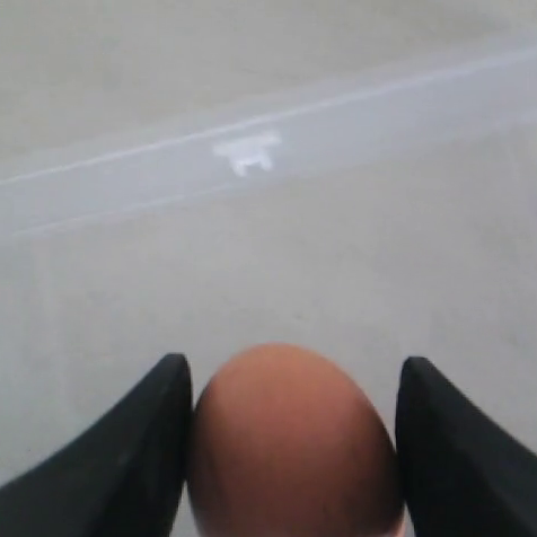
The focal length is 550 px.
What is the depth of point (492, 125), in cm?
26.3
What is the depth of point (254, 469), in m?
0.096
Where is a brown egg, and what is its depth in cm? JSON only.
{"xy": [292, 459], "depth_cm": 9.6}
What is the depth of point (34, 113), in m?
0.294
